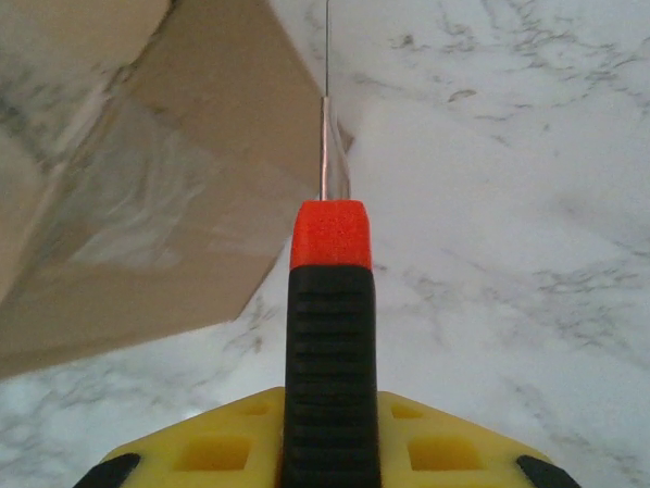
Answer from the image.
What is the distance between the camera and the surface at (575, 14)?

22.7 cm.

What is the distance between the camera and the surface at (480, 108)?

23.6 cm.

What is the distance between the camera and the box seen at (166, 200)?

13.5 cm.

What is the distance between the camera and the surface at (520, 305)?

22.7 cm.

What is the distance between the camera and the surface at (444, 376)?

23.4 cm.

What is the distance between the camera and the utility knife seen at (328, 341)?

6.5 cm.

